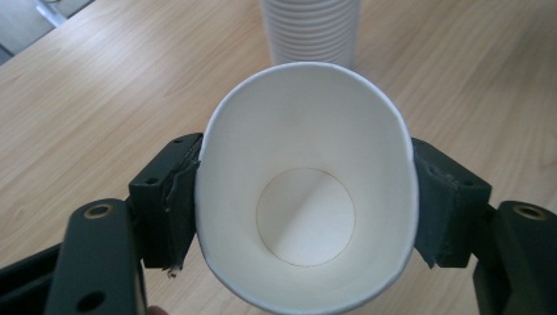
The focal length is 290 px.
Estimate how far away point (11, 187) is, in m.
0.249
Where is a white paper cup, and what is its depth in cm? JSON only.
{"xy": [306, 184], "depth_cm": 13.5}
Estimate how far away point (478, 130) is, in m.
0.216
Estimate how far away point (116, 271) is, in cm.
5.4
